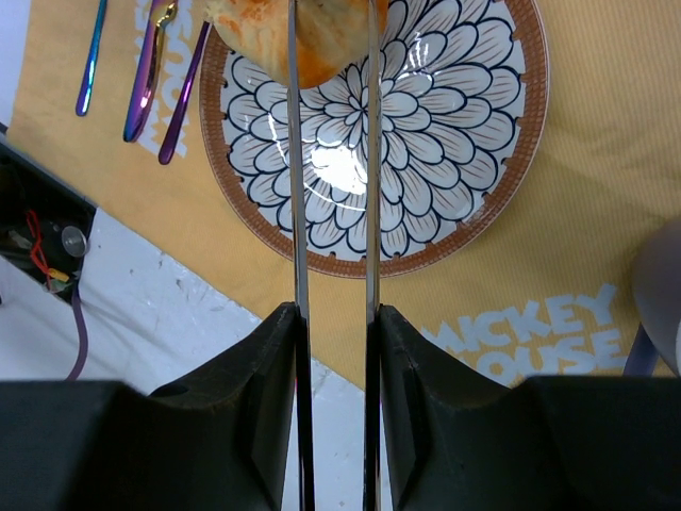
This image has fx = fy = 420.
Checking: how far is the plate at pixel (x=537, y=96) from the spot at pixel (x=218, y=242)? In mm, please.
241 millimeters
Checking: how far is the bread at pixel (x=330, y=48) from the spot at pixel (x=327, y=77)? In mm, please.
17 millimeters
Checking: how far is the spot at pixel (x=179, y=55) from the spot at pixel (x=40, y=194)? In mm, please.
196 millimeters
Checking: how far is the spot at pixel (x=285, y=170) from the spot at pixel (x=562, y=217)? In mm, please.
178 millimeters
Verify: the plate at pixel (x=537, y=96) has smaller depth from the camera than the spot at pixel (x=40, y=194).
yep
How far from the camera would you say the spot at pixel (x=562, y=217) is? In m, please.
0.244 meters
